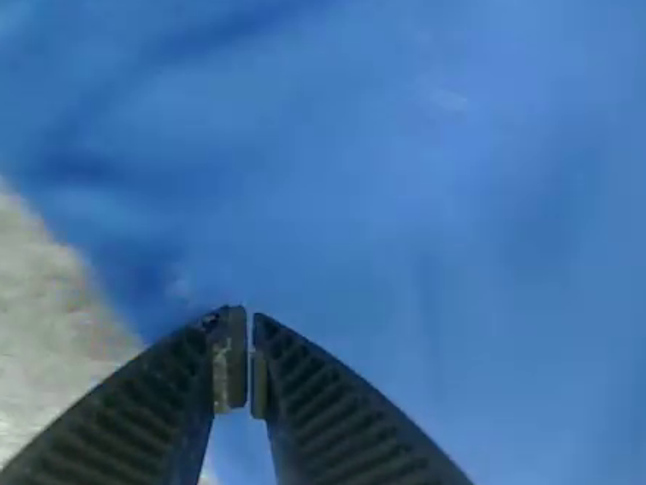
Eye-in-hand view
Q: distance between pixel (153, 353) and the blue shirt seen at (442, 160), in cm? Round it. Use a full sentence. From pixel (153, 353) to the blue shirt seen at (442, 160) it is 7 cm.
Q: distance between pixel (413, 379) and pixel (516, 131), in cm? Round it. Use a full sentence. From pixel (413, 379) to pixel (516, 131) it is 7 cm.
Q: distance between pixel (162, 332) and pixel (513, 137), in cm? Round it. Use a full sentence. From pixel (162, 332) to pixel (513, 137) it is 10 cm.
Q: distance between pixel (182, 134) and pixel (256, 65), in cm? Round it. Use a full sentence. From pixel (182, 134) to pixel (256, 65) it is 2 cm.
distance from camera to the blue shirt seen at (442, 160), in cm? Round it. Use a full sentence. The blue shirt seen at (442, 160) appears at a camera distance of 14 cm.
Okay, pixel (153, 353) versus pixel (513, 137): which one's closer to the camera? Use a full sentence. Between pixel (513, 137) and pixel (153, 353), the nearer to the camera turns out to be pixel (153, 353).
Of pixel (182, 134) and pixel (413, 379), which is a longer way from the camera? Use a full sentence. In this photo, of pixel (182, 134) and pixel (413, 379), the more distant one is pixel (413, 379).
